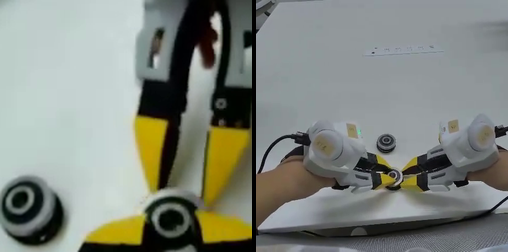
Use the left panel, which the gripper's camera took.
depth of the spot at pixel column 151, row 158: 14.6 cm.
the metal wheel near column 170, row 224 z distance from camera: 12.0 cm.
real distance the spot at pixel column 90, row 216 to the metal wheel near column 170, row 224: 5.6 cm.
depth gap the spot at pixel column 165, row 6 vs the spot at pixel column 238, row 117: 2.3 cm.
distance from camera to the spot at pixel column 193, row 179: 16.1 cm.
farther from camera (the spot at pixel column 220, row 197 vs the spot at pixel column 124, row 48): The spot at pixel column 124, row 48.
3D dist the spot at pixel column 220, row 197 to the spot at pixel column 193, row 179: 2.1 cm.
